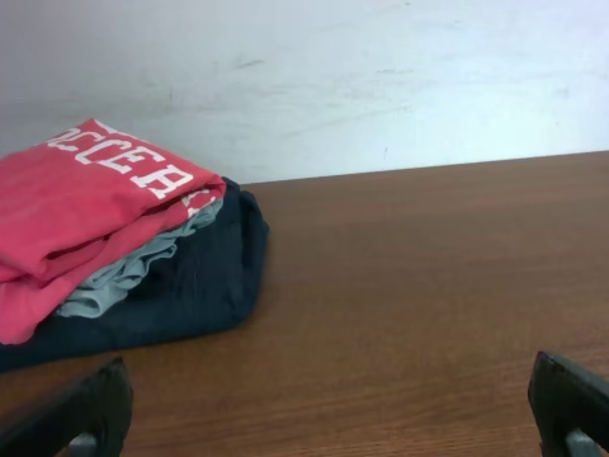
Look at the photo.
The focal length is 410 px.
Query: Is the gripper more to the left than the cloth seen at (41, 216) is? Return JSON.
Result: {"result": false}
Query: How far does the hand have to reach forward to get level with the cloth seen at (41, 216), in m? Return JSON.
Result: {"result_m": 0.201}
